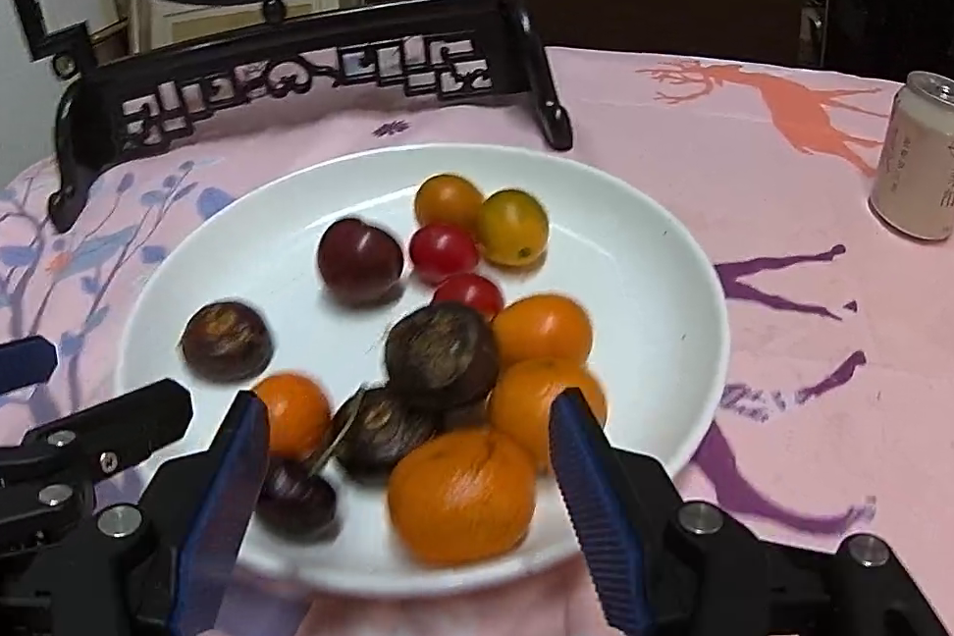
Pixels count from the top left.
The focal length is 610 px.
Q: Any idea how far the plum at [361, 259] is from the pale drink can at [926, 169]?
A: Close to 31.9 cm.
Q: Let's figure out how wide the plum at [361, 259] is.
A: Maybe 4.1 cm.
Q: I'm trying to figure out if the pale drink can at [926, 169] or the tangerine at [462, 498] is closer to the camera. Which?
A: The tangerine.
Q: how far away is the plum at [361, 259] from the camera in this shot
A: I'd estimate 27.1 cm.
